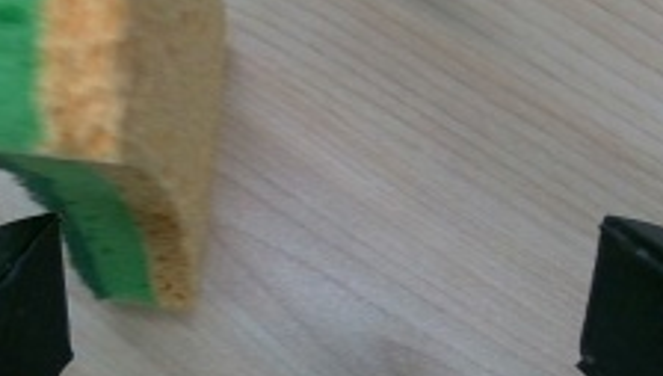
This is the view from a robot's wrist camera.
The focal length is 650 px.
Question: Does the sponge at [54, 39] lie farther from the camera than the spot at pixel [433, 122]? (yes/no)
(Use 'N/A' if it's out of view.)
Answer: no

